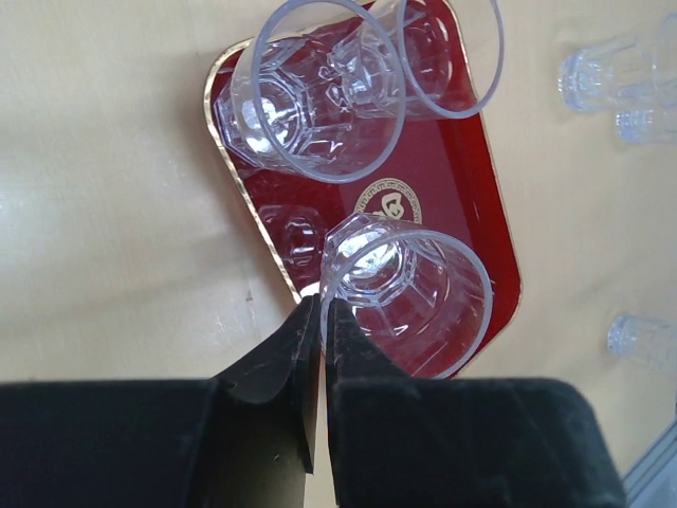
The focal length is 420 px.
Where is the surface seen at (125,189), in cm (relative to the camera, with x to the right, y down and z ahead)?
(-9.3, -3.0, 17.7)

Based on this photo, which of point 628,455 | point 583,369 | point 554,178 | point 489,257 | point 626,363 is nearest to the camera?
point 489,257

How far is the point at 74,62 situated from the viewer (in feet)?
0.526

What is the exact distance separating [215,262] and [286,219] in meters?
0.042

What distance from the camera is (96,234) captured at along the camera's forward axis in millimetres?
173

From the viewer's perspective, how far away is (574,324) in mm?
409

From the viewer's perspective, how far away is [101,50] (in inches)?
6.47

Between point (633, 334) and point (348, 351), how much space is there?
0.476m

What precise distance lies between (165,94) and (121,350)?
116mm

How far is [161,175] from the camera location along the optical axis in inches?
7.22

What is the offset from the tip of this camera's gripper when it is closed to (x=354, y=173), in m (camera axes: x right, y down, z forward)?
(0.011, -0.049, 0.008)

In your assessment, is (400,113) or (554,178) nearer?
(400,113)

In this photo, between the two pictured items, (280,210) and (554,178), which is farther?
(554,178)

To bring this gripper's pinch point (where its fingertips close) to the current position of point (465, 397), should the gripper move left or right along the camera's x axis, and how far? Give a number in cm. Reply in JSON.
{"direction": "right", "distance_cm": 1.6}

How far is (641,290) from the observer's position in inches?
19.08

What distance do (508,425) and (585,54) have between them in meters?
0.391

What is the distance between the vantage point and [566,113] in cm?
34.8

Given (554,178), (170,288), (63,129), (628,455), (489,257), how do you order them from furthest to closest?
(628,455), (554,178), (489,257), (170,288), (63,129)

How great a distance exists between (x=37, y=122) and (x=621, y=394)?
0.608 metres

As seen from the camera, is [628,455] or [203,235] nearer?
[203,235]

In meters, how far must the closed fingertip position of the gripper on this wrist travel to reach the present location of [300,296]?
0.077

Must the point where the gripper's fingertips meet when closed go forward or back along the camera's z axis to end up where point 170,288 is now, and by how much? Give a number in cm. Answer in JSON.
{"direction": "forward", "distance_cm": 4.4}

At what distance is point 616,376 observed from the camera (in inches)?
18.94

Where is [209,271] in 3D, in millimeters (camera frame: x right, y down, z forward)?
(-64, 6, 203)

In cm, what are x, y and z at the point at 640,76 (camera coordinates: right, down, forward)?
(23.0, -14.1, 31.5)

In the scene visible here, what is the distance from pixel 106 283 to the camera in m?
0.178

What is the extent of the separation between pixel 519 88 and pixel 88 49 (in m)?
0.282
